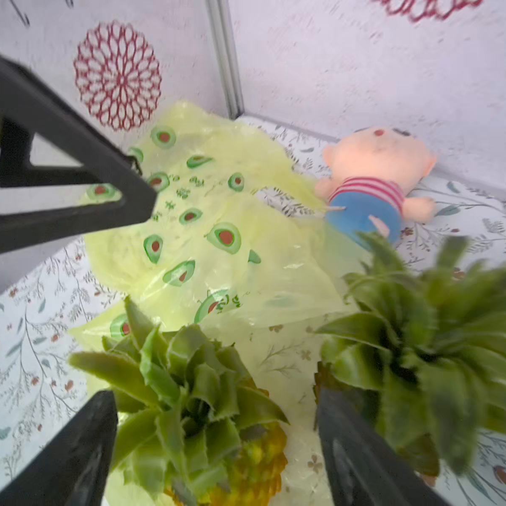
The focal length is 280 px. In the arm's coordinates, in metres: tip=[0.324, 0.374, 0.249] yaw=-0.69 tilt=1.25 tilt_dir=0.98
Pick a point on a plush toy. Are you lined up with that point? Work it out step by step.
Plush toy: at (379, 162)
Spot straight below the gripper: (277, 481)
Gap right in the image ~ 0.166 m
Gap up in the image ~ 0.282 m
Image right, in the arm's axes = (cos(yaw), sin(yaw)) = (cos(-0.69), sin(-0.69)) = (0.771, -0.637)
Image up, in the arm's axes = (-sin(yaw), cos(yaw)) = (0.637, 0.771)
Move = gap right * image right + gap up * image up = 0.166 * (0.771, -0.637) + 0.282 * (0.637, 0.771) = (0.308, 0.112) m
Target = tip + move = (0.324, 0.374) + (0.308, 0.112) = (0.632, 0.486) m
Length of the move = sqrt(0.308**2 + 0.112**2) = 0.328 m
Lined up (within 0.02 m)? 0.328 >= 0.02, so no
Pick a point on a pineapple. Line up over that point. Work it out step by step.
Pineapple: at (199, 447)
Spot straight below the gripper: (277, 481)
Gap right in the image ~ -0.023 m
Gap up in the image ~ -0.001 m
Image right, in the arm's axes = (cos(yaw), sin(yaw)) = (cos(-0.69), sin(-0.69)) = (0.771, -0.637)
Image up, in the arm's axes = (-sin(yaw), cos(yaw)) = (0.637, 0.771)
Move = gap right * image right + gap up * image up = -0.023 * (0.771, -0.637) + (-0.001) * (0.637, 0.771) = (-0.018, 0.014) m
Target = tip + move = (0.324, 0.374) + (-0.018, 0.014) = (0.306, 0.388) m
Length of the move = sqrt((-0.018)**2 + 0.014**2) = 0.023 m
Lined up to begin with (within 0.02 m)? 0.023 >= 0.02, so no
